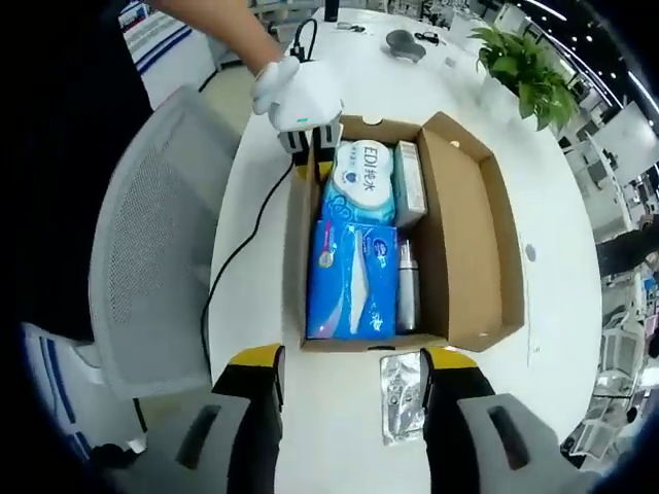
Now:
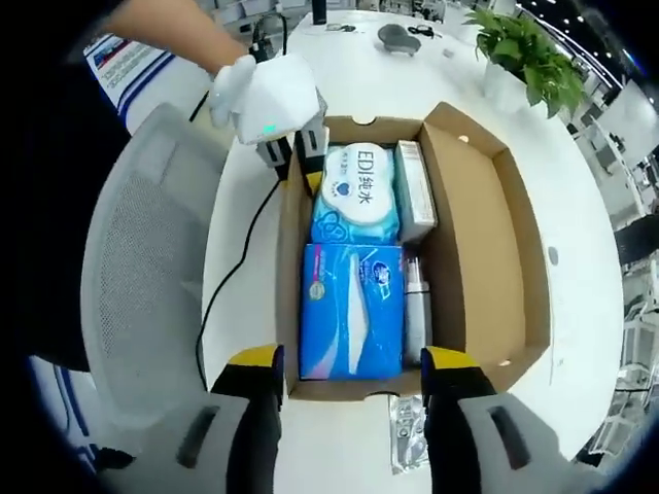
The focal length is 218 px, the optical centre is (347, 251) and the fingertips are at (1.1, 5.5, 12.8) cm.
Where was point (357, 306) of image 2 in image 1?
[359, 274]
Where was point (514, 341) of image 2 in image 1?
[491, 318]
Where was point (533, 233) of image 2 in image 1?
[511, 230]
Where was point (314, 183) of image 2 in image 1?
[325, 170]
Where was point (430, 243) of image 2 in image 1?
[421, 228]
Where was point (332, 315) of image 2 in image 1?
[337, 281]
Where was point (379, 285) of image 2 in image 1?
[378, 258]
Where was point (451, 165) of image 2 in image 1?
[443, 165]
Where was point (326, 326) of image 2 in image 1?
[332, 291]
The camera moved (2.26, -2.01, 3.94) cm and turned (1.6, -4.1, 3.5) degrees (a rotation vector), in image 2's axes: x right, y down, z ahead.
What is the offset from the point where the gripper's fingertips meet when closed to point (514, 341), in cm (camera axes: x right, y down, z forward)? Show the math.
In image 1: (491, 318)
Lens distortion: too large to triangulate
Estimated depth ~ 19.1 cm
Right of the camera ~ 20.5 cm
Down from the camera ~ 11.0 cm
From the fingertips = (right, down, depth) - fingertips = (20.5, 11.0, 19.1) - (1.1, 5.5, 12.8) = (19.4, 5.5, 6.3) cm
Between the fingers? no
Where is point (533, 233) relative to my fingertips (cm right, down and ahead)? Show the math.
In image 1: (511, 230)
Lens distortion: too large to triangulate
Estimated depth ~ 21.0 cm
Right of the camera ~ 24.9 cm
Down from the camera ~ -2.5 cm
From the fingertips = (right, down, depth) - fingertips = (24.9, -2.5, 21.0) - (1.1, 5.5, 12.8) = (23.8, -8.0, 8.2) cm
Between the fingers? no
